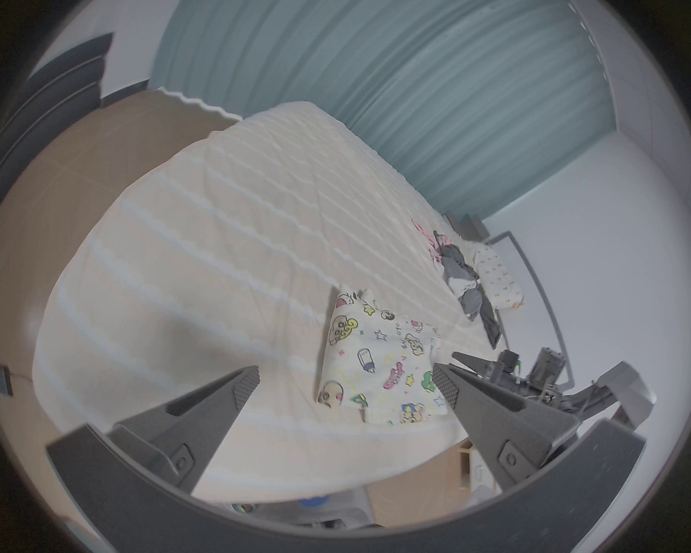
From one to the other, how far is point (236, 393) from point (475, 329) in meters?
0.984

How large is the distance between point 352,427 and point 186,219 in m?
0.384

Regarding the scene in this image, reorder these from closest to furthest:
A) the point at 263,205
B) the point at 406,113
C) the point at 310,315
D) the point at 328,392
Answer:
the point at 328,392
the point at 310,315
the point at 263,205
the point at 406,113

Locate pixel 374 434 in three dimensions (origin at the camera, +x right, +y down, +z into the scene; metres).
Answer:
(0.048, 0.249, 0.236)

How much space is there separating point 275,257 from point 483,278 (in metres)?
1.540

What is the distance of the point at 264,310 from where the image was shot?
0.234 metres

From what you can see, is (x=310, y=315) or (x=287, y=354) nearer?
(x=287, y=354)

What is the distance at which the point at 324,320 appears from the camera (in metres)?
0.287

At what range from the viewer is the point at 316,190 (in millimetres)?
437

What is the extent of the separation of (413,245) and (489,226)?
5.652 feet

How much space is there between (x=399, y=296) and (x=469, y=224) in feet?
6.284

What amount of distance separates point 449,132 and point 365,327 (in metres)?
1.620

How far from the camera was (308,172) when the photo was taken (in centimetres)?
45.7

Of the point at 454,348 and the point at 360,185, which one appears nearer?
the point at 454,348

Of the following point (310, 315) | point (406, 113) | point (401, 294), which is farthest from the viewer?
point (406, 113)

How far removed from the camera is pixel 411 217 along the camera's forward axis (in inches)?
31.81

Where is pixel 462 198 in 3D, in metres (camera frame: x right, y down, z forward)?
(1.185, -0.781, 1.589)

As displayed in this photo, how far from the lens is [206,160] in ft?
0.894

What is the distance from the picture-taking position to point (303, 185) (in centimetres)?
41.7

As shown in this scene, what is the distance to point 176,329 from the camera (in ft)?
0.514

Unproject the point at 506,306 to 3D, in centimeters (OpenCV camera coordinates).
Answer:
(127.8, 24.1, 116.4)

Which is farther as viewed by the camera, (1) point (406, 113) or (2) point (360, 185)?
(1) point (406, 113)

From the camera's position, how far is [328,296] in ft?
1.034
